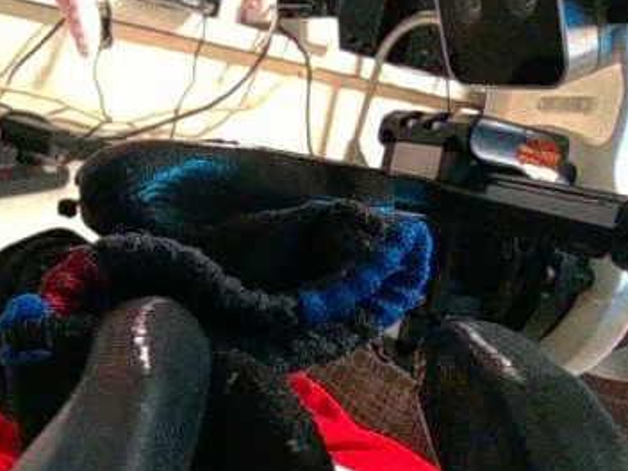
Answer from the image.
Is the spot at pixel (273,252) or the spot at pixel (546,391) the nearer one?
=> That's the spot at pixel (546,391).
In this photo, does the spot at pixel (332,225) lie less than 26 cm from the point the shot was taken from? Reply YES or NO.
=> YES.
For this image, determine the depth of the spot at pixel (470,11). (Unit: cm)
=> The spot at pixel (470,11) sits about 17.6 cm away.
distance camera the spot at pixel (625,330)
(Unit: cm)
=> It's about 17.3 cm away.
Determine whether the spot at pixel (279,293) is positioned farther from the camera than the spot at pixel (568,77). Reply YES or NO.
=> NO.
